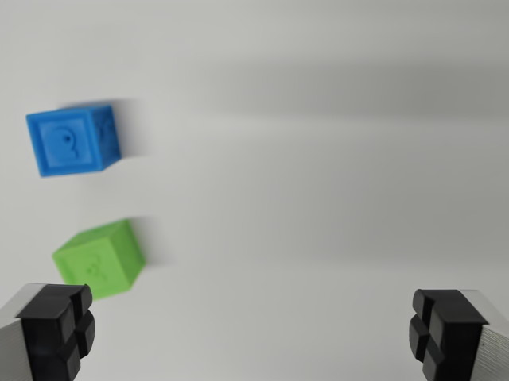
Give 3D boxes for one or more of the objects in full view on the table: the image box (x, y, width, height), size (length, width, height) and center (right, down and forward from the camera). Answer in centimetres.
blue cube block: [26, 106, 95, 70]; [5.6, 5.3, 5.2]; [-15.6, -4.7, 36.6] cm
green cube block: [53, 220, 92, 79]; [5.9, 5.8, 5.1]; [-14.6, 6.5, 39.6] cm

